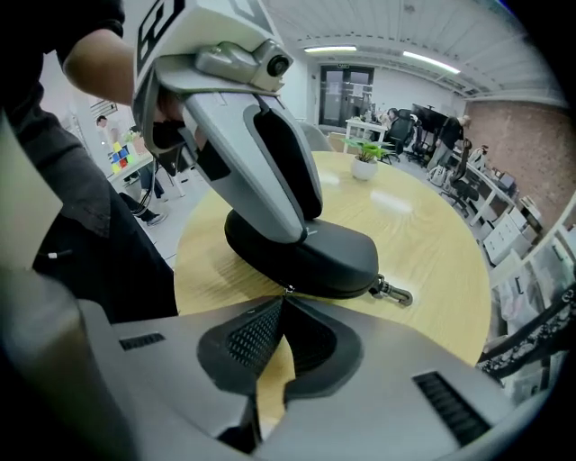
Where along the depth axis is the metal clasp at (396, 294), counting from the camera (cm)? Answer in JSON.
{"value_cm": 11.1}
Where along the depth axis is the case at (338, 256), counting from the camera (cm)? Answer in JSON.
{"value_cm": 9.1}
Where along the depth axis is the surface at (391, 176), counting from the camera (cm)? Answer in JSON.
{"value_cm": 29.8}
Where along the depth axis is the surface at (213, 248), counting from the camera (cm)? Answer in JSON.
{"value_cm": 17.1}
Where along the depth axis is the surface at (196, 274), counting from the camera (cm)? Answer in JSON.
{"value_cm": 14.6}
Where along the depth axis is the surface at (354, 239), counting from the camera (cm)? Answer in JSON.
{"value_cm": 10.4}
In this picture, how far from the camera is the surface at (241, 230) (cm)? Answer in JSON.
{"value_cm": 12.7}
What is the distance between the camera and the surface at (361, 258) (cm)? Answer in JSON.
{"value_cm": 9.2}
